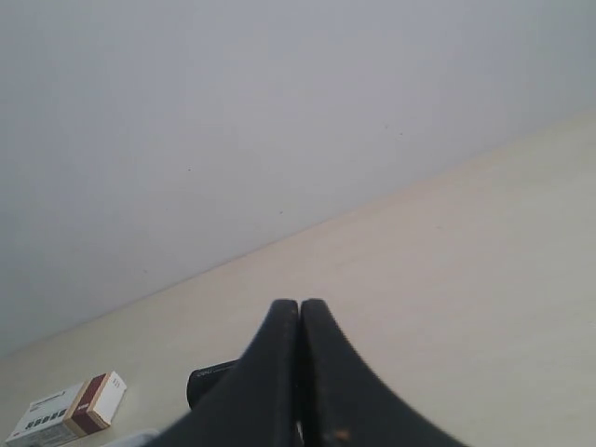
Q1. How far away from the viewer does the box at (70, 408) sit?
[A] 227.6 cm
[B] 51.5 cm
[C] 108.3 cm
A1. B

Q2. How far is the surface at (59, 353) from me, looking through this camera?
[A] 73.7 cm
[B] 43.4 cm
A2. A

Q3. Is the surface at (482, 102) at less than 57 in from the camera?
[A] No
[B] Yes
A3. B

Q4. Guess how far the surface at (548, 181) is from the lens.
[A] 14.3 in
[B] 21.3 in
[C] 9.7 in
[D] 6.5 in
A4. B

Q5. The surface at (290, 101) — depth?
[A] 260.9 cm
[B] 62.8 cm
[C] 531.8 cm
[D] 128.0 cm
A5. B

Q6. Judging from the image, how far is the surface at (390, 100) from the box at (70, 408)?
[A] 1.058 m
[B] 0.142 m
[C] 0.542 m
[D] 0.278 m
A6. C

